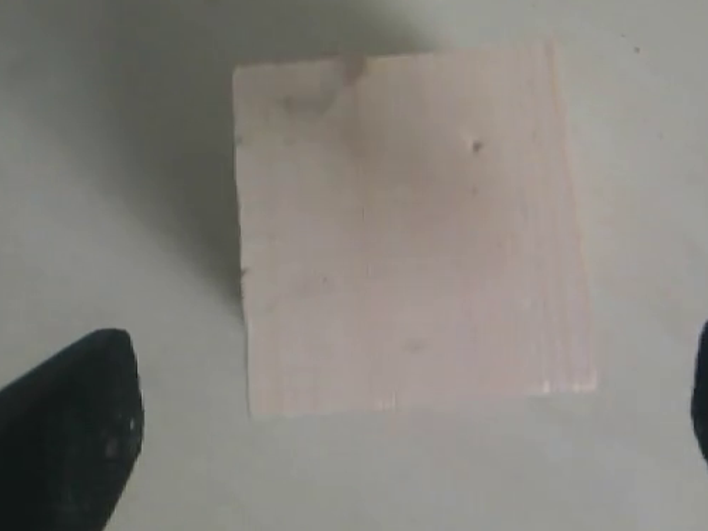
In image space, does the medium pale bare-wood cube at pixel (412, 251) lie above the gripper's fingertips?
Yep
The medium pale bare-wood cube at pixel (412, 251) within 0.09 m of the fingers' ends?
Yep
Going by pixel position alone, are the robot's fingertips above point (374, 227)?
Nope
